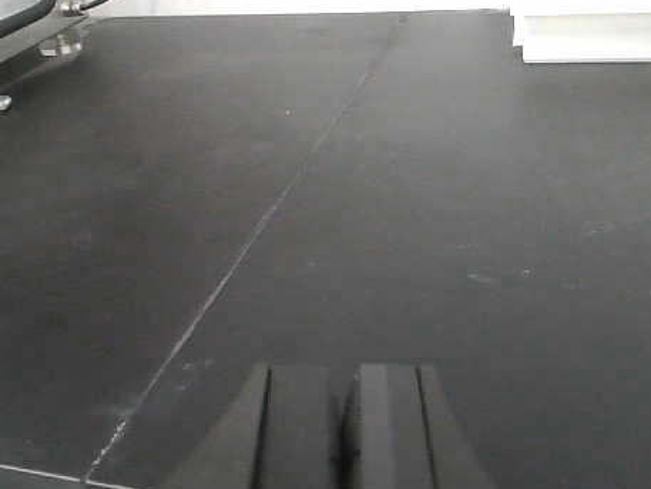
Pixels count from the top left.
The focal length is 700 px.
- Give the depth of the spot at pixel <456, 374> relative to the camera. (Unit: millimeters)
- Roughly 330mm.
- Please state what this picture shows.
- The picture shows a mostly empty dark surface seen from above a gripper, with a white object and a metallic item partly visible at the far corners.
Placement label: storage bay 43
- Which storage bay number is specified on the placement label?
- Storage bay 43.
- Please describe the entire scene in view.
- A broad, dark, scuffed surface fills most of the view, with a pale line running diagonally across it. A white object is partly visible at the top right, and part of a metallic item with a dark edge is at the top left. Two dark gripper fingers extend into the view from the bottom.
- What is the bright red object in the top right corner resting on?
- The object in the top right corner is white rather than red, and it appears to rest on the dark surface.
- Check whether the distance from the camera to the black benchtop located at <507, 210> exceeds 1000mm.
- No.
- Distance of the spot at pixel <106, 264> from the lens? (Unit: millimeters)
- Roughly 460mm.
